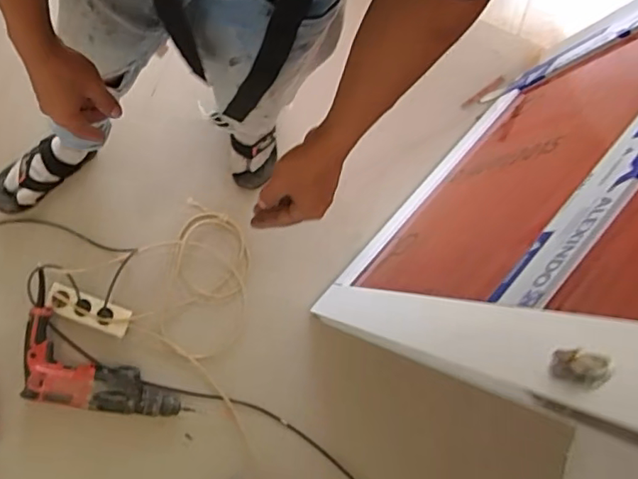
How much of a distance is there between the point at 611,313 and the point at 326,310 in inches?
31.59

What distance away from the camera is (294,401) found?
1309 millimetres

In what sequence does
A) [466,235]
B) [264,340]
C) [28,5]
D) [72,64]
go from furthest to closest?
[264,340] > [466,235] > [72,64] > [28,5]

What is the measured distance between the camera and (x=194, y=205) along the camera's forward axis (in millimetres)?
1272

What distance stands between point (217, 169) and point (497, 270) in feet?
2.377

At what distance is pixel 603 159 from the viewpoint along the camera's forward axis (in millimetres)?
746

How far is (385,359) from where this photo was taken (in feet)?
4.276

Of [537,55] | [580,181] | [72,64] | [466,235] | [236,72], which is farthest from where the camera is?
[537,55]

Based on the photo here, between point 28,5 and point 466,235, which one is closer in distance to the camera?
point 28,5

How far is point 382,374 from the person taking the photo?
1.304 m

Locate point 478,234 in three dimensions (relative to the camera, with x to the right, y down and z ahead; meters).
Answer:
(0.231, -0.016, 0.914)

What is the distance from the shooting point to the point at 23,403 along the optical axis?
1.182m

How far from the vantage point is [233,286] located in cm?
127.5

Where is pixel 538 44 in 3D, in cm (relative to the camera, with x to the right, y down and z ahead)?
(54.5, -50.6, 149.2)

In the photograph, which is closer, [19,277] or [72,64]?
[72,64]

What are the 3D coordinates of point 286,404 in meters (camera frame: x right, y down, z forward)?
(-0.086, 0.354, 1.304)

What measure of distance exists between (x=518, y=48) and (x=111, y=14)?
118.7cm

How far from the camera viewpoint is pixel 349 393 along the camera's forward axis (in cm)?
131.4

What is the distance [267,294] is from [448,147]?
0.565 meters

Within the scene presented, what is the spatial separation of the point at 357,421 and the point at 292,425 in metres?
0.141

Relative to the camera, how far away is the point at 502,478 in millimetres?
1288

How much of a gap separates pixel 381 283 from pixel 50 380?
0.706m

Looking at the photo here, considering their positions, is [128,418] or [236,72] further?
[128,418]
